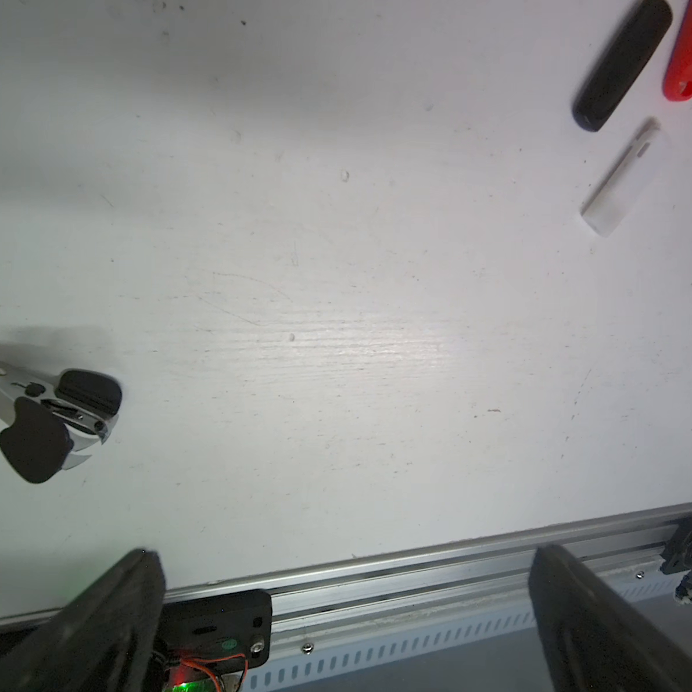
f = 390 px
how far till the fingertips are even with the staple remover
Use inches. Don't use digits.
Two inches.

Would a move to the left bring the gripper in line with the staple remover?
Yep.

